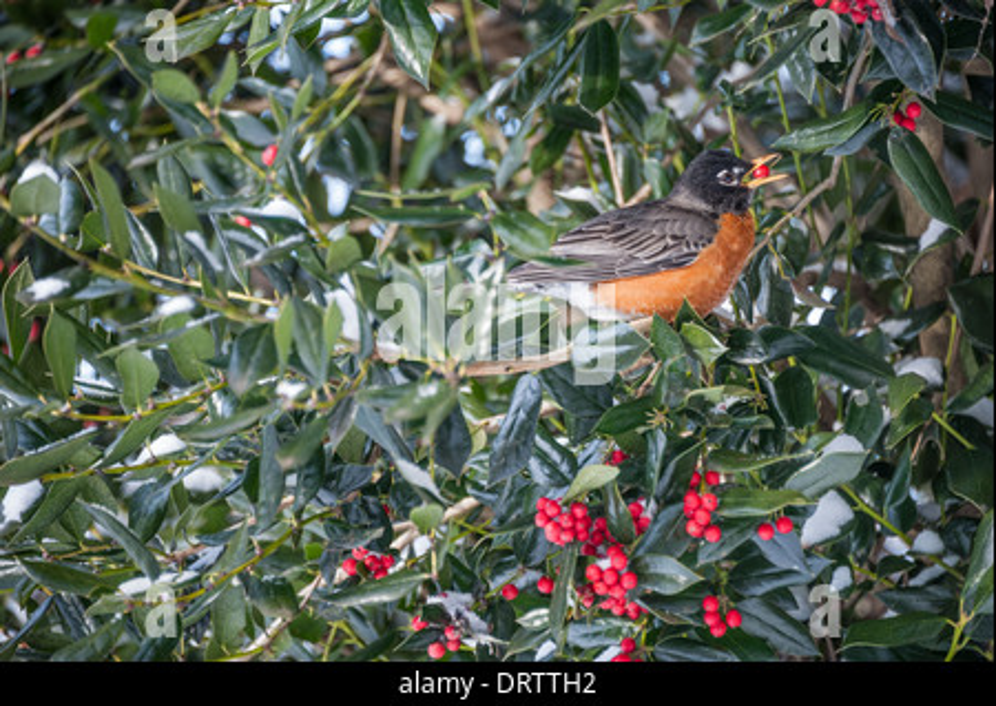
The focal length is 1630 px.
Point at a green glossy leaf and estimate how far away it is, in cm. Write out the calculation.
Pixel: (516, 432)
Endpoints: (496, 483), (534, 377)
Span in the image = √((534 − 496)² + (483 − 377)²) = 113 px
Physical span ≈ 6.9 cm
Depth = focal length × physical span / span in the image = 1630 × 6.9 / 113 = 99.5 cm
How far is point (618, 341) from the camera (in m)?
0.984
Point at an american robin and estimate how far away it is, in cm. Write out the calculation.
Pixel: (660, 246)
Endpoints: (519, 288), (784, 175)
Span in the image = √((784 − 519)² + (288 − 175)²) = 288 px
Physical span ≈ 21.1 cm
Depth = focal length × physical span / span in the image = 1630 × 21.1 / 288 = 119.4 cm
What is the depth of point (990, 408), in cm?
112.9
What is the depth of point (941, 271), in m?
1.268
